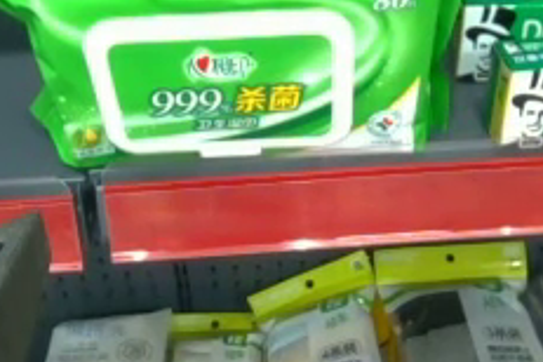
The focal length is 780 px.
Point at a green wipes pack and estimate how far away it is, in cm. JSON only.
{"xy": [240, 38], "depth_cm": 32.5}
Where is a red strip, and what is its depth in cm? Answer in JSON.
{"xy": [511, 196], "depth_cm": 40.0}
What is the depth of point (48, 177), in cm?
38.7
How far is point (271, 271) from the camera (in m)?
0.826
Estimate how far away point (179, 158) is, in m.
0.381
